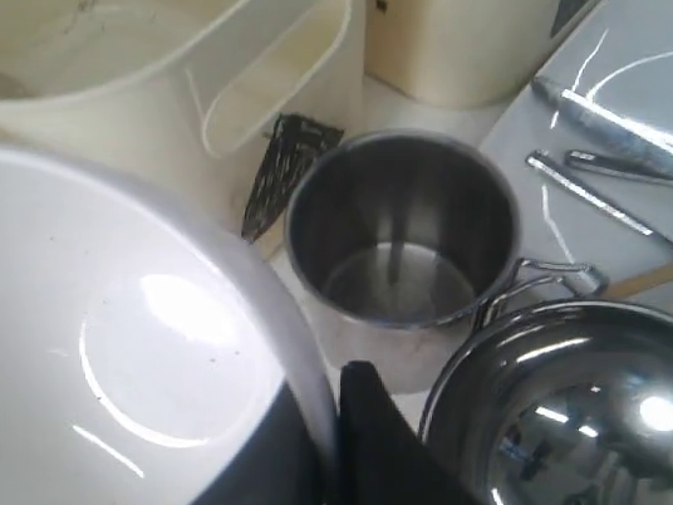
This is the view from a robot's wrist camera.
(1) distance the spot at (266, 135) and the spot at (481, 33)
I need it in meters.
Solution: 0.127
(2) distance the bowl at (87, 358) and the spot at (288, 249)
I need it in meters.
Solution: 0.091
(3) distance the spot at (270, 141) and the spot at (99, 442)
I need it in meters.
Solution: 0.132
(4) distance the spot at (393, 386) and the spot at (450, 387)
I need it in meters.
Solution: 0.056
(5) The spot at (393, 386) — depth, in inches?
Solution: 10.3
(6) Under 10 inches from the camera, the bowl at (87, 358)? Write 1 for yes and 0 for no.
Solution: 1
